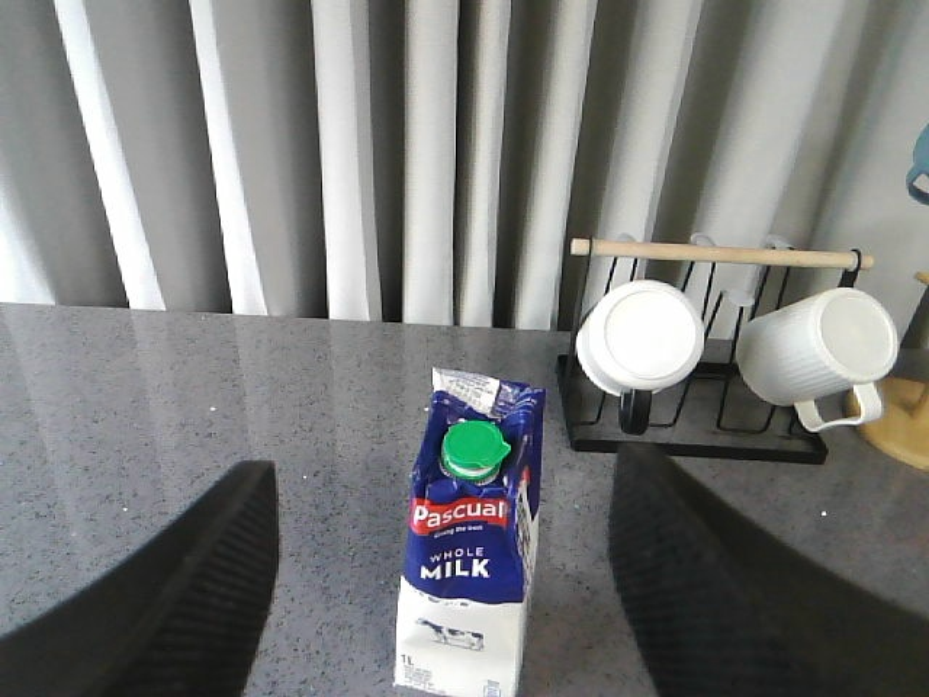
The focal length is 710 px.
The green cap at pixel (475,449) and the cup at pixel (823,344) are 32.9 cm apart.
The green cap at pixel (475,449) is roughly 3.2 cm across.
The rack at pixel (704,417) has a depth from the camera of 67.8 cm.
Relative to the camera, the green cap at pixel (475,449) sits at a depth of 35.5 cm.
